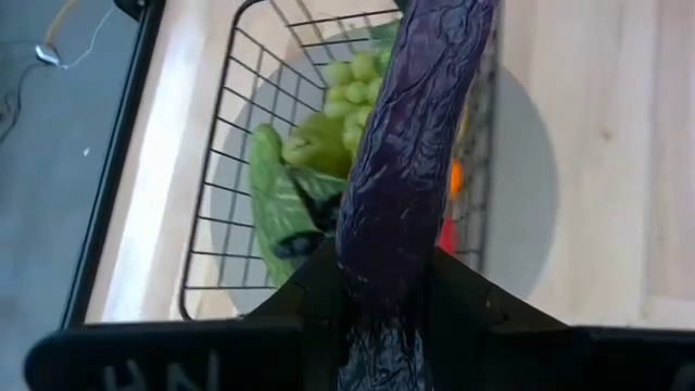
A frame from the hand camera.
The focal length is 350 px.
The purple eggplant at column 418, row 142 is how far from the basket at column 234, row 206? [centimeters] Roughly 40.6 centimeters.
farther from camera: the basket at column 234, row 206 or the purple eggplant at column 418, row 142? The basket sits farther back.
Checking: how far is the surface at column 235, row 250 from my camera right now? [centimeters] I'd estimate 43.1 centimeters.
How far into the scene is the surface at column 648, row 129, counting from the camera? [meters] I'd say 0.311 meters.
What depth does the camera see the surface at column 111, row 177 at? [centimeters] 52.2 centimeters or so.
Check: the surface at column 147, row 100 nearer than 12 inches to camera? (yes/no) no
